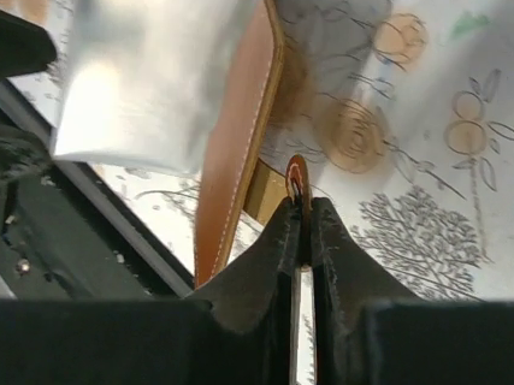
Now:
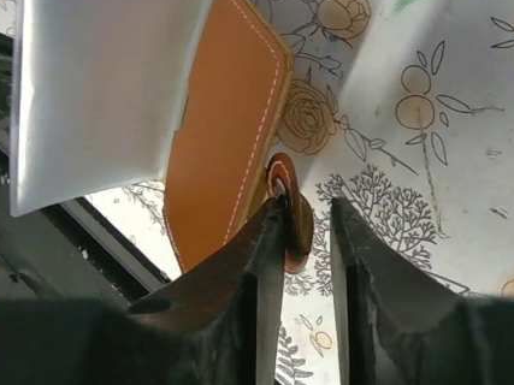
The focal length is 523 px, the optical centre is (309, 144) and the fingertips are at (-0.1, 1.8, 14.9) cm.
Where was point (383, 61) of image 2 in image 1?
[436, 86]
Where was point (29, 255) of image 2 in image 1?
[63, 256]
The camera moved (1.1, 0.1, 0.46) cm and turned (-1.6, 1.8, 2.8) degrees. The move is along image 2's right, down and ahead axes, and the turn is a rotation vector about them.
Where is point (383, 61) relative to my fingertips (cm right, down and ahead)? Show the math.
In image 1: (436, 86)
Lens distortion: small
Without the rotation = (436, 86) rotated by (1.6, -1.8, -2.8) degrees = (416, 66)
Parallax in x = 416 - 383 = 33 px
Pixels from centre = 416 - 309 = 107 px
Depth = (focal length · move right - pixels from centre · move ahead) / parallax = (523 · 1.1 - 107 · 0.46) / 33 = (575.3 - 49.22) / 33 = 526.08 / 33 = 15.9 cm
Right of the camera = (x - centre x) · depth / focal length = (383 - 309) · 15.9 / 523 = 2.2 cm
Down from the camera = (y - centre y) · depth / focal length = (61 - 144) · 15.9 / 523 = -2.5 cm
From the fingertips = (right, down, depth) - fingertips = (2.2, -2.5, 15.9) - (-0.1, 1.8, 14.9) = (2.3, -4.3, 1.0) cm
Between the fingers? no
